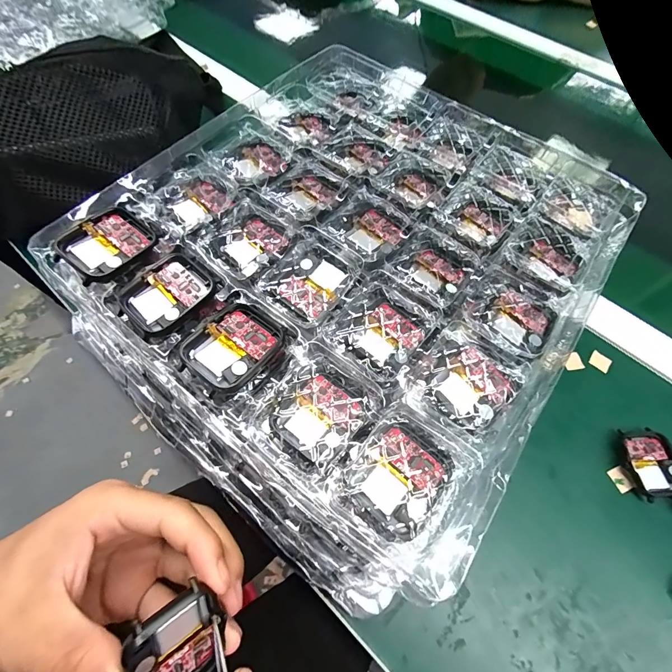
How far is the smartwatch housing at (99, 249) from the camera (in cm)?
19.3
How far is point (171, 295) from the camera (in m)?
0.181
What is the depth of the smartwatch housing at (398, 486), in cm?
14.9
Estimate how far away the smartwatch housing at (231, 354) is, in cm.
17.1
